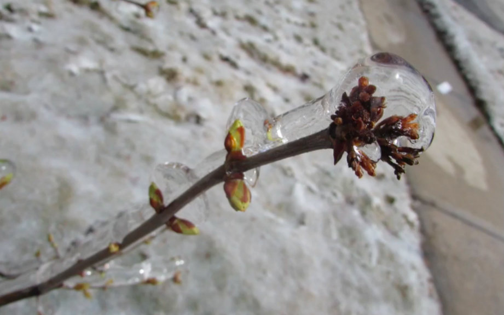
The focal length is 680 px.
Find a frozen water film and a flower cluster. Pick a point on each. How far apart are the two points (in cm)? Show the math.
Frozen water film: pixel (386, 83), depth ≈ 16.3 cm
Flower cluster: pixel (370, 132), depth ≈ 14.9 cm
Offset across the image ≈ 1.4 cm
Depth offset = 16.3 − 14.9 = 1.4 cm
Total distance = √(offset across the image² + depth offset²) = √(1.4² + 1.4²) = 2.0 cm
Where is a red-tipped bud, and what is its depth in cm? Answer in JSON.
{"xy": [155, 198], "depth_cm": 19.8}
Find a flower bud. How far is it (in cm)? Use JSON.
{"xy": [237, 194], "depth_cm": 17.4}
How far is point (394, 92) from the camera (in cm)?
16.2
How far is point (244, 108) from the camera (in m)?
0.190
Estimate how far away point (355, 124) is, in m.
0.147
